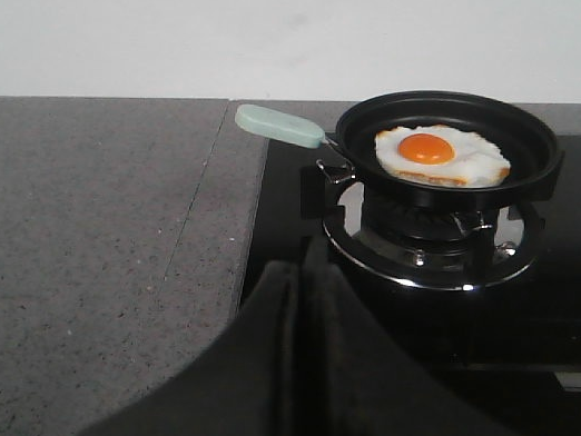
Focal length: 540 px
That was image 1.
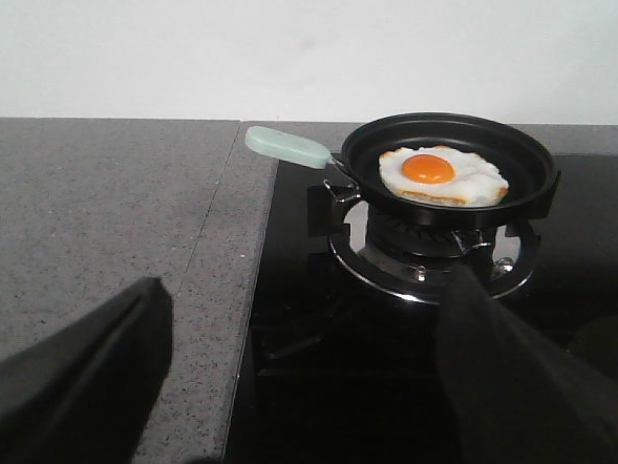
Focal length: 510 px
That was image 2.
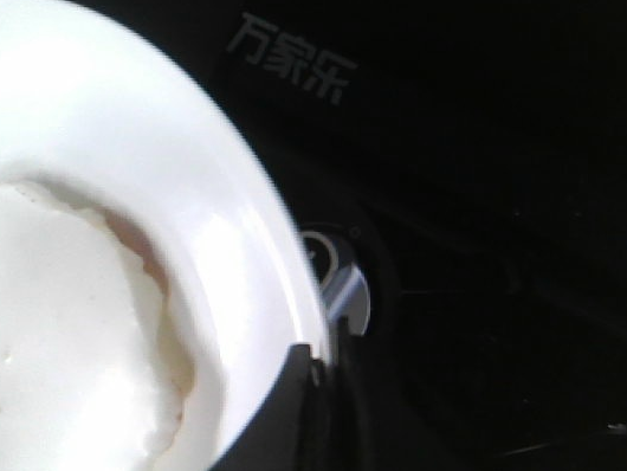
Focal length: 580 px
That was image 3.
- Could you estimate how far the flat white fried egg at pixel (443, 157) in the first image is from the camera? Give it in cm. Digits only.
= 40.9
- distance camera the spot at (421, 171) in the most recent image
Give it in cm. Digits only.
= 18.1
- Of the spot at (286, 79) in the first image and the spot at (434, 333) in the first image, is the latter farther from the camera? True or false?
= False
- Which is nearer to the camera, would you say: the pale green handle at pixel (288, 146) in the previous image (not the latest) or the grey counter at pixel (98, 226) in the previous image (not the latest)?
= pale green handle
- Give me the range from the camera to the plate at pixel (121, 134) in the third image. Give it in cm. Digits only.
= 13.0
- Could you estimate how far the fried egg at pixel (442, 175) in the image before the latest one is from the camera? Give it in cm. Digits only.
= 40.7
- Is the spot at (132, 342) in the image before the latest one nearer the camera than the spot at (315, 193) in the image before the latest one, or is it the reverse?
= spot at (132, 342) in the image before the latest one
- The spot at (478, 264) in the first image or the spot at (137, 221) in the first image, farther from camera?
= spot at (137, 221) in the first image
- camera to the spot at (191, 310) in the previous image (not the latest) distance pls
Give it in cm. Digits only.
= 39.9
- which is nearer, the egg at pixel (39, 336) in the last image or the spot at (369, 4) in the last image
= egg at pixel (39, 336) in the last image
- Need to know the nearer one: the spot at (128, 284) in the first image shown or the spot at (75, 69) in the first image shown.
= spot at (128, 284) in the first image shown
